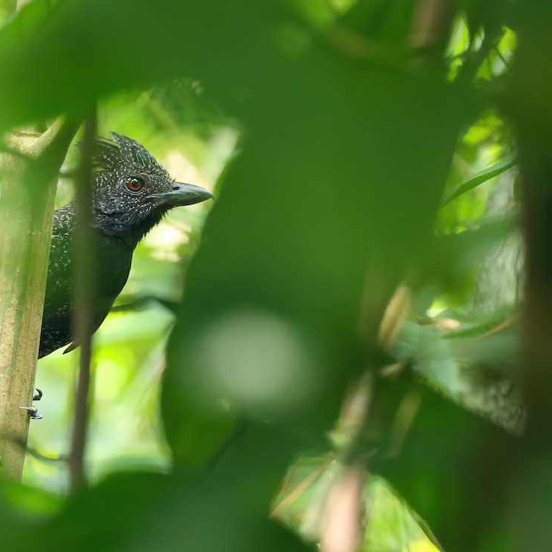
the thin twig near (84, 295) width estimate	0.8 cm
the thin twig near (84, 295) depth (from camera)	47.7 cm
